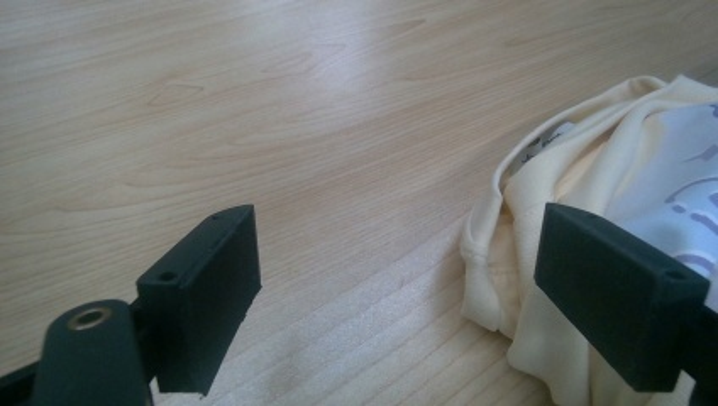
Between point x=310, y=362 and point x=678, y=251, the greater distance from the camera belongs to point x=310, y=362.
Point x=473, y=181 lies at roughly 8 in from the camera.
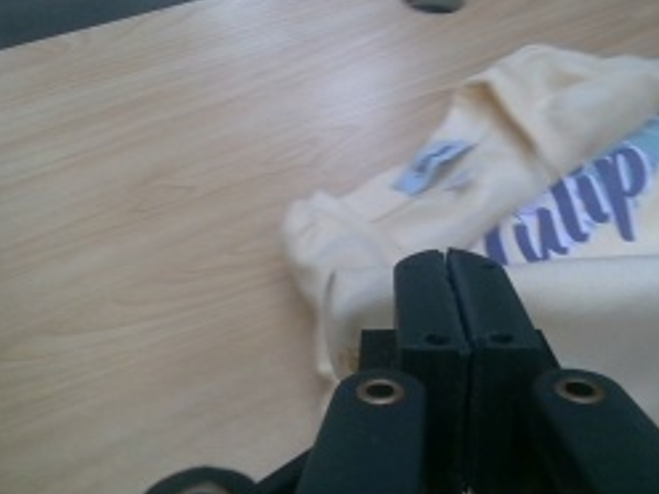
Between point x=577, y=418 and point x=33, y=354, the greater distance from the camera belongs to point x=33, y=354.
Point x=203, y=165 lies at roughly 13 in from the camera.
